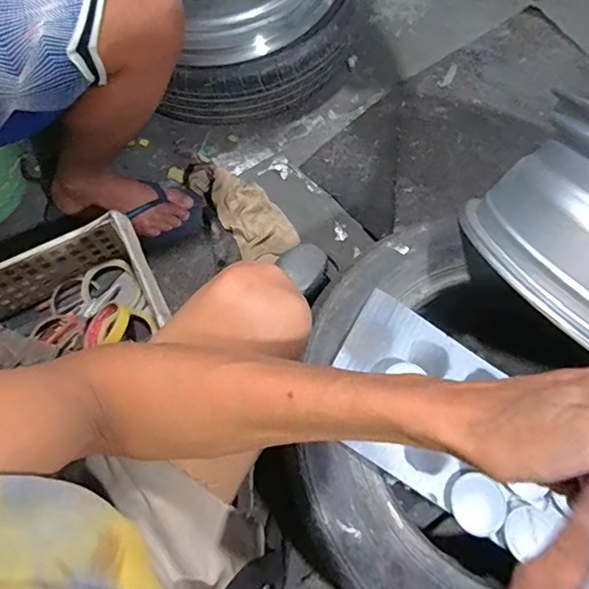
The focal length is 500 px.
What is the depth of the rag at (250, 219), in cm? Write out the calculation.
Opposite edges: (200, 162), (274, 262)
Real size: about 22.0 cm
Size in pixels = sqrt((274 - 200)^2 + (262 - 162)^2) = 124 px
Distance from the camera = focal length * real size / size in pixels = 500 * 22.0 / 124 = 88.7 cm
